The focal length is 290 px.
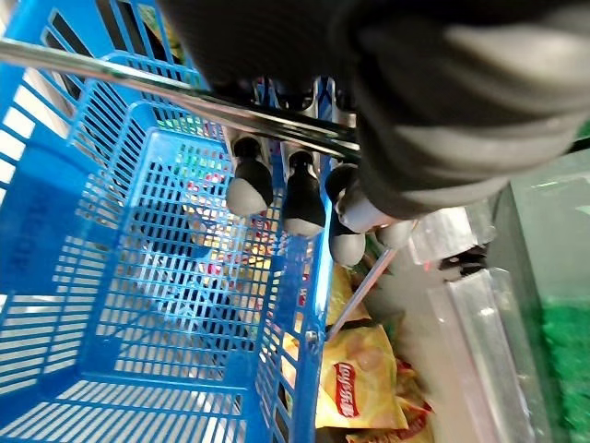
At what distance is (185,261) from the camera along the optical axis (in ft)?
1.362

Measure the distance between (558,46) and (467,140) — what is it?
0.056ft

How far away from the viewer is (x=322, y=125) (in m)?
0.100

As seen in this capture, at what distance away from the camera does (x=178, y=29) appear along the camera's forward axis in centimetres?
6.6

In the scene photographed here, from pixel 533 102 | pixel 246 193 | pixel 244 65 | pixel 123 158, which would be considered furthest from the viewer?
pixel 123 158

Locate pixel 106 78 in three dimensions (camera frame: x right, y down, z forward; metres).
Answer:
(-0.068, -0.055, 0.100)

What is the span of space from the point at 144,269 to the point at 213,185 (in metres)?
0.151

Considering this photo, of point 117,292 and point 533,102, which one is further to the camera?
point 117,292

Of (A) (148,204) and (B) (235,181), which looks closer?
(B) (235,181)

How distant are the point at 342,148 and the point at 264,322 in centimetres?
34.3

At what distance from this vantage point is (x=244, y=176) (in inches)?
4.67

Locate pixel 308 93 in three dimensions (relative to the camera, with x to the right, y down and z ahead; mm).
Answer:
(2, -51, 102)

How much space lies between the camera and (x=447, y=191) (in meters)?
0.066

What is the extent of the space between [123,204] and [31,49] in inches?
12.94

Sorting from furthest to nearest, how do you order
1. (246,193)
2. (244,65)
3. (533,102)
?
(246,193)
(244,65)
(533,102)

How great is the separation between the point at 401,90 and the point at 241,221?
39.6cm

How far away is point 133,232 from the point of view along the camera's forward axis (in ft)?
1.296

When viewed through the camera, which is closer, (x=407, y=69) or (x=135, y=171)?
(x=407, y=69)

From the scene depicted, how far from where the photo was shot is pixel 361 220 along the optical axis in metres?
0.103

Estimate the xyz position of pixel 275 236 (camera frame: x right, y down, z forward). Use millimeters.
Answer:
(-40, -2, 435)

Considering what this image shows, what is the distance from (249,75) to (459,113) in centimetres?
5.4

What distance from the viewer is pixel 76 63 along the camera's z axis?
0.097 m

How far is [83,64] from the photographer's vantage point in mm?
98
